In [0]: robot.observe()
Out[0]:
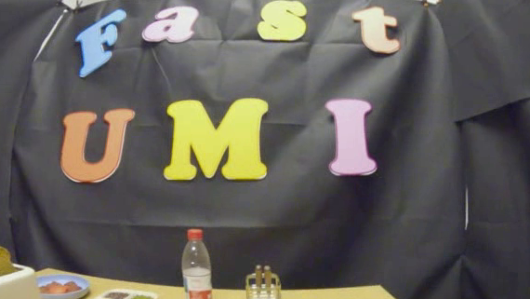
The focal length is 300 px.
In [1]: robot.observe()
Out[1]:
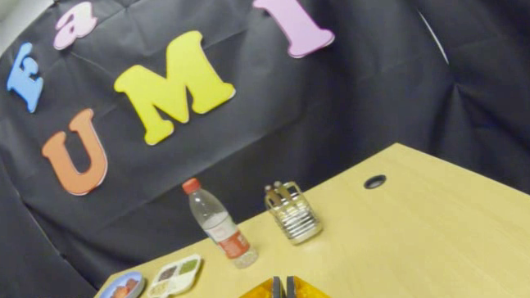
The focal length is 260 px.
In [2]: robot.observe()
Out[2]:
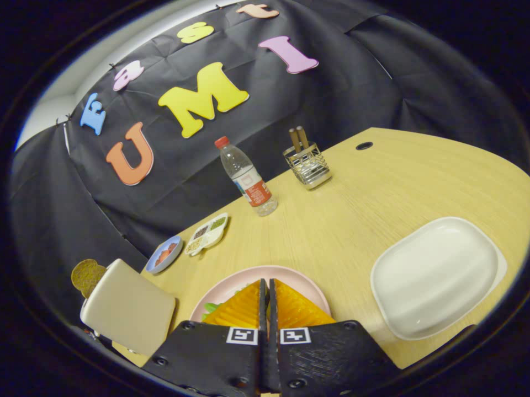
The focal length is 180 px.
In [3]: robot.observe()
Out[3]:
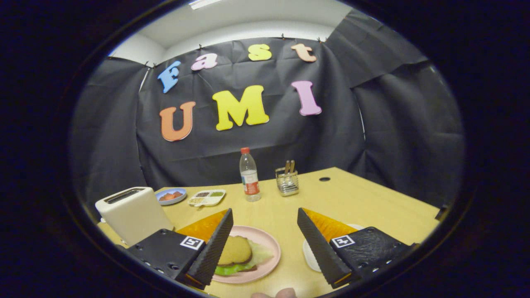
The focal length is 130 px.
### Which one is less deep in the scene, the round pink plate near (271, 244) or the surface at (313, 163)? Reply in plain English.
It's the round pink plate near (271, 244).

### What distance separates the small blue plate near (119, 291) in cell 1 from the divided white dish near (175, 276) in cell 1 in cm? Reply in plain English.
Roughly 25 centimeters.

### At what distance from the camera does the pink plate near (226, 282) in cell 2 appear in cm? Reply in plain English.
Estimated at 25 centimeters.

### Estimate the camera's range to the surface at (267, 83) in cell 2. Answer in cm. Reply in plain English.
Close to 63 centimeters.

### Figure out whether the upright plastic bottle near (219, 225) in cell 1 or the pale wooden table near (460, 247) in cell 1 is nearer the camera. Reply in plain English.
Closer: the pale wooden table

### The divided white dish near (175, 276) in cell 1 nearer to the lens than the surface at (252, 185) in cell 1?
yes

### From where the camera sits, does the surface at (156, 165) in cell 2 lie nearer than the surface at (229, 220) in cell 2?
no

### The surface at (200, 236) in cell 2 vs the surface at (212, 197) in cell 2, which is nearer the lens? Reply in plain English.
The surface at (200, 236) in cell 2, I think.

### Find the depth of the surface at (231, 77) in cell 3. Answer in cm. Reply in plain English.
Roughly 82 centimeters.

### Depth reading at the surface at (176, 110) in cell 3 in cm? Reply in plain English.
It's about 79 centimeters away.

